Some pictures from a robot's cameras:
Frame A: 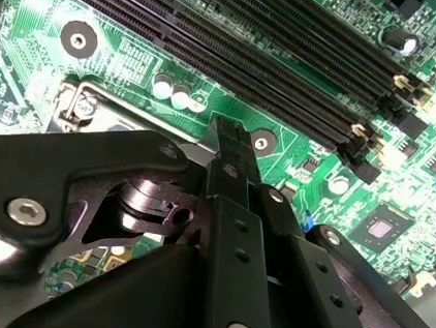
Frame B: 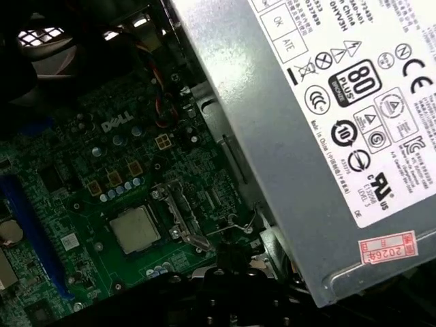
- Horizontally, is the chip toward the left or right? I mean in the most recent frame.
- left
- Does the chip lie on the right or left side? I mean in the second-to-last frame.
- right
